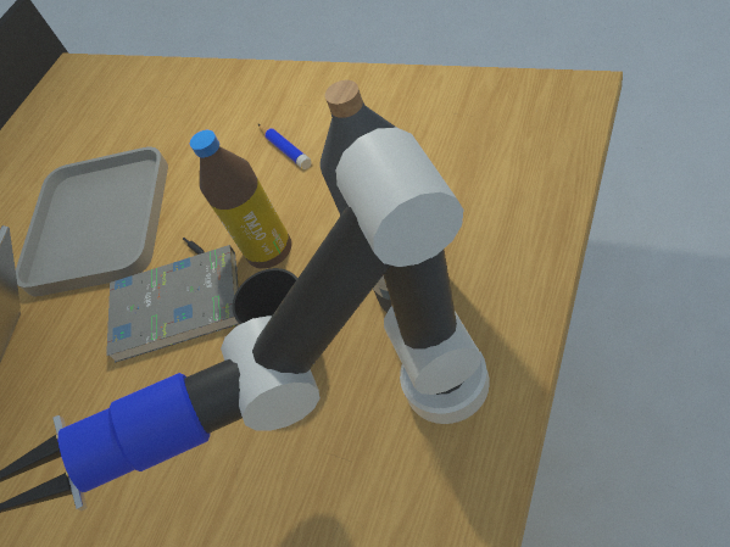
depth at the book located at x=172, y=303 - 0.90 m.
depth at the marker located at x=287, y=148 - 1.02 m.
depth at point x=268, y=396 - 0.60 m.
